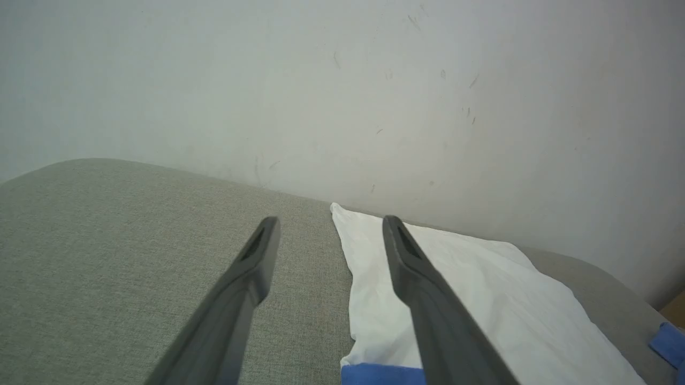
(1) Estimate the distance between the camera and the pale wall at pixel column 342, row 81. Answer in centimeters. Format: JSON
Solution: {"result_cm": 50.5}
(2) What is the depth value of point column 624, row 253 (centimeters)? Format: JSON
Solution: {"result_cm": 71.6}
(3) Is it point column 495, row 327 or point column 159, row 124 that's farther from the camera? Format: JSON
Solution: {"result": "point column 159, row 124"}
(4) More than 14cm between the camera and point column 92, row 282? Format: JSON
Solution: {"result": true}
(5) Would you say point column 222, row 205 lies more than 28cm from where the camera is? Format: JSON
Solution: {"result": true}
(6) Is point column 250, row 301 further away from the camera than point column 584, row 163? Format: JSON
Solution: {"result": false}
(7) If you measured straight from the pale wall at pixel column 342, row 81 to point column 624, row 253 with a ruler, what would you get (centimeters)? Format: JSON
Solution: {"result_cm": 92.1}
